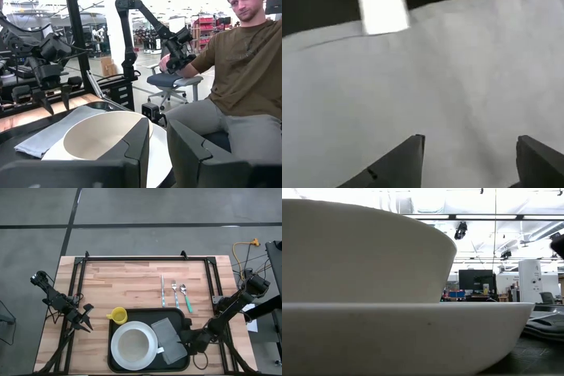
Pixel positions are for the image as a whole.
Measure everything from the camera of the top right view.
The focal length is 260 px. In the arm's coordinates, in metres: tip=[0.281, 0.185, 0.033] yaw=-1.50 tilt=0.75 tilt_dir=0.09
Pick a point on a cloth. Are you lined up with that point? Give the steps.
Cloth: pixel (460, 99)
Going straight down, the gripper lands at: (471, 170)
Gap right in the image ≈ -0.006 m
Gap up in the image ≈ 0.045 m
Image right, in the arm's axes = (cos(yaw), sin(yaw)) = (cos(-1.50), sin(-1.50)) = (0.071, -0.997)
Image up, in the arm's axes = (-sin(yaw), cos(yaw)) = (0.997, 0.071)
Move = gap right × image right + gap up × image up = -0.006 × (0.071, -0.997) + 0.045 × (0.997, 0.071) = (0.044, 0.009) m
Target = tip + move = (0.281, 0.185) + (0.044, 0.009) = (0.325, 0.194) m
Distance to move = √(0.044² + 0.009²) = 0.045 m
Lined up (within 0.02 m)? 0.045 ≥ 0.02, so no
